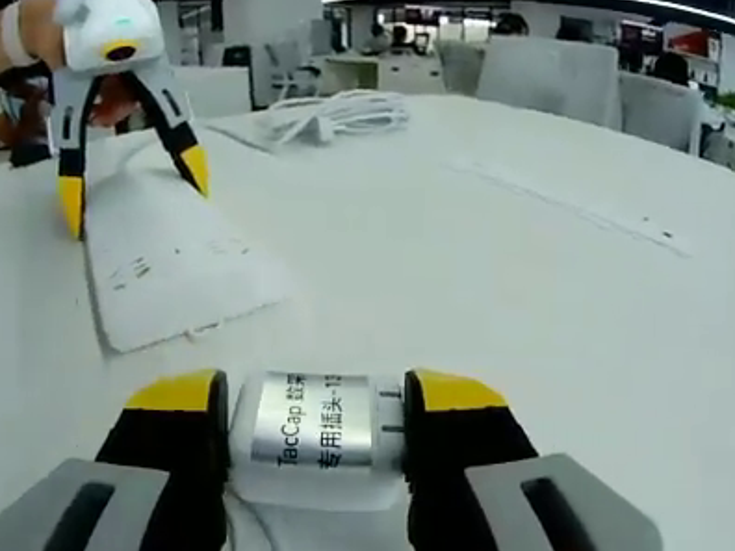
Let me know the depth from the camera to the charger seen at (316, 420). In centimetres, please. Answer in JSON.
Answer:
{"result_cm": 9.7}
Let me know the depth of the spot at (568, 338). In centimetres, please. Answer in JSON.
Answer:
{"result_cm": 17.7}
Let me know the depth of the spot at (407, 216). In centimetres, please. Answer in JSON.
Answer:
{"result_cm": 29.4}
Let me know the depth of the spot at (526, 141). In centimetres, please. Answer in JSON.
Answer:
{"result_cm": 53.6}
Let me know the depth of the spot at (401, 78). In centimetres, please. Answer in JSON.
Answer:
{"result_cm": 270.9}
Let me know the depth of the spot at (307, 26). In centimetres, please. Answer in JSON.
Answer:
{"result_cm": 342.4}
